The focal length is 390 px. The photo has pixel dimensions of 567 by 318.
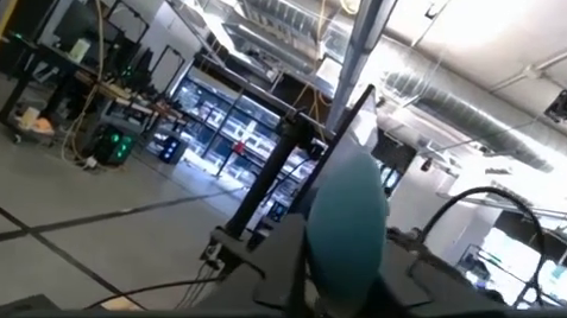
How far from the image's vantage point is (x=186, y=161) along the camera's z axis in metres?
5.456

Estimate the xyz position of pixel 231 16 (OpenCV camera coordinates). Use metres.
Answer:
(-0.717, -1.956, 5.240)

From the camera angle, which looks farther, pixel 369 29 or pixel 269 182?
pixel 369 29

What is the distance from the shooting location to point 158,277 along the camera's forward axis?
283.8 centimetres

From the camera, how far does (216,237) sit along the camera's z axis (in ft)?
3.505

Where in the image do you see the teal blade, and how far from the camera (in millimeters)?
(347, 226), 79 millimeters

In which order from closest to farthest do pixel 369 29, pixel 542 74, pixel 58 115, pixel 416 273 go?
pixel 416 273 < pixel 369 29 < pixel 542 74 < pixel 58 115

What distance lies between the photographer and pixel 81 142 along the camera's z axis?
4165 mm

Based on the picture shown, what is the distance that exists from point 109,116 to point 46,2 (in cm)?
136.9

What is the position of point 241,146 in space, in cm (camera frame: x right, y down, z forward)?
(-58.9, -17.4, 543.7)

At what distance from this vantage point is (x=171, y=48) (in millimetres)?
5305

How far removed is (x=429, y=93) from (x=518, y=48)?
43.87 inches

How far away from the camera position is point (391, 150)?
213.57 inches

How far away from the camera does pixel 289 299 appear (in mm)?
61

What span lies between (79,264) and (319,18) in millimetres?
3403

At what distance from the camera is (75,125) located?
4.203 m

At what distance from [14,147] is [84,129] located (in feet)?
2.655

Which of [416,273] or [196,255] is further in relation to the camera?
[196,255]
